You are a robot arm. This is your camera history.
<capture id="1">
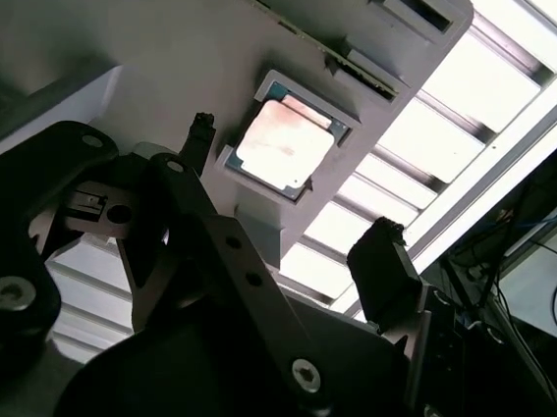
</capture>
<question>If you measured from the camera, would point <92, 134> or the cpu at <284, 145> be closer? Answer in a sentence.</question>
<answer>Point <92, 134> is the nearer one.</answer>
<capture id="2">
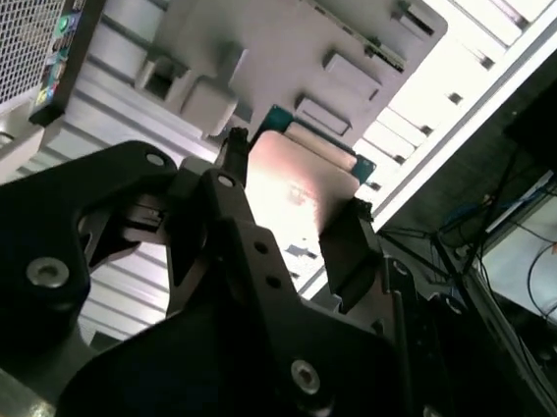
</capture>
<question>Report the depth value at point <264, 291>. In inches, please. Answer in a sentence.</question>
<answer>Its depth is about 2.9 in.</answer>
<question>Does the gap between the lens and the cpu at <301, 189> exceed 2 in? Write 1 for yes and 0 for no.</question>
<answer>1</answer>
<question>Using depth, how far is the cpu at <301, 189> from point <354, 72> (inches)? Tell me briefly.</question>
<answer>Somewhere around 9.8 in.</answer>
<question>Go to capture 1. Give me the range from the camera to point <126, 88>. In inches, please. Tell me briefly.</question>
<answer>8.2 in or so.</answer>
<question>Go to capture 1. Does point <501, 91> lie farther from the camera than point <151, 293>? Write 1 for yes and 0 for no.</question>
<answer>1</answer>
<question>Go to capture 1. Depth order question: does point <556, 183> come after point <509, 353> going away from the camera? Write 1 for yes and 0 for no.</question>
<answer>1</answer>
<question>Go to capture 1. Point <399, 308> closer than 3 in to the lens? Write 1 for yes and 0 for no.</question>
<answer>0</answer>
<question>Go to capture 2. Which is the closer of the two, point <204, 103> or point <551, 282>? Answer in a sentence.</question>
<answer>Point <204, 103> is in front.</answer>
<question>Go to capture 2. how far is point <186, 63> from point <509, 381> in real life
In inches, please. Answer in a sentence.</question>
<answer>I'd say 13.9 in.</answer>
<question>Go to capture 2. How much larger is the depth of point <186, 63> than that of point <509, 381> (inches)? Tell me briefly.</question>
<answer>Roughly 10.8 in.</answer>
